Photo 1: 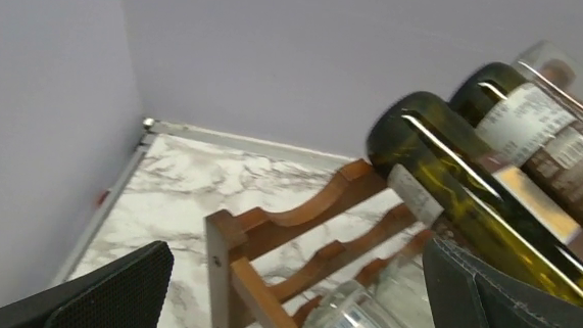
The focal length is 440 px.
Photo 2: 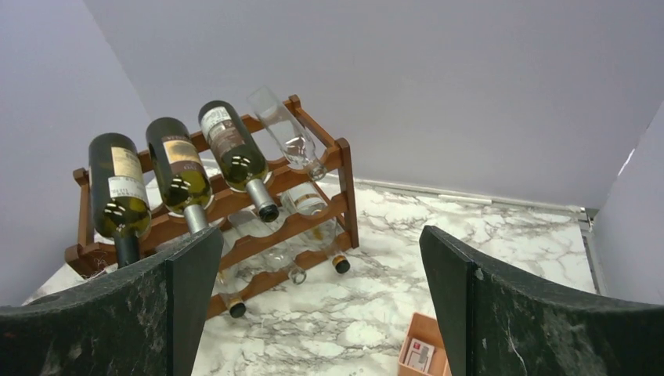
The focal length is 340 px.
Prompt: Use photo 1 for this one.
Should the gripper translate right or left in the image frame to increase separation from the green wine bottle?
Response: left

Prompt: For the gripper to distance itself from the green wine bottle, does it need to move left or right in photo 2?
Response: right

